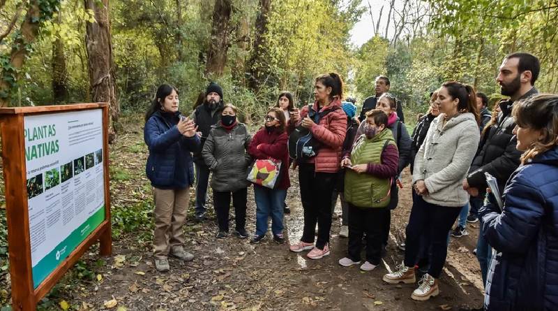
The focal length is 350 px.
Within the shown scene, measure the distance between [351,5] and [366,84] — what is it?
279 inches

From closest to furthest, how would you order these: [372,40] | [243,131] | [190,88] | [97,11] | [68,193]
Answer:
[68,193]
[243,131]
[97,11]
[190,88]
[372,40]

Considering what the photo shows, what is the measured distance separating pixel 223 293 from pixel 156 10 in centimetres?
1198

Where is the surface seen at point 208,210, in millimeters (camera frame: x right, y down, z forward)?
(-1236, 962, 6043)

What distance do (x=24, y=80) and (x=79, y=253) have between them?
4.33 metres

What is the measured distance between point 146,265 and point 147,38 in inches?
459

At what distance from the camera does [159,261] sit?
4004mm

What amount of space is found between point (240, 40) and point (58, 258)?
10.8 metres

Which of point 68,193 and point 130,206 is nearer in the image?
point 68,193

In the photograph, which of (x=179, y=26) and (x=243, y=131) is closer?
(x=243, y=131)

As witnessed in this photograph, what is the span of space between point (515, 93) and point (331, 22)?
1181 centimetres

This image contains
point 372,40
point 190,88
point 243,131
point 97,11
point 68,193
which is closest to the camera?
point 68,193

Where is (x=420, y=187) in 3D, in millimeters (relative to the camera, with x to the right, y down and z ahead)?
(1391, 316, 3410)

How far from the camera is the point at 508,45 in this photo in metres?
9.95

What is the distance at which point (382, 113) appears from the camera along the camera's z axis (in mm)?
3924

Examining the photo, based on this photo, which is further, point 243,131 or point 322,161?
point 243,131

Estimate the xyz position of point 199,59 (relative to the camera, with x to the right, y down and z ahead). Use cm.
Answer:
(-307, -367, 1330)

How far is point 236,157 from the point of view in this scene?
4.89m

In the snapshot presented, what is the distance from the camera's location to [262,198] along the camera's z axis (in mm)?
4855

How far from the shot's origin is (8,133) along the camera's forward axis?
2.34 m

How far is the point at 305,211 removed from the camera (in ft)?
14.7

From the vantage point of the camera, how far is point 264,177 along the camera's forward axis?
183 inches

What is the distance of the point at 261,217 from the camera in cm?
492
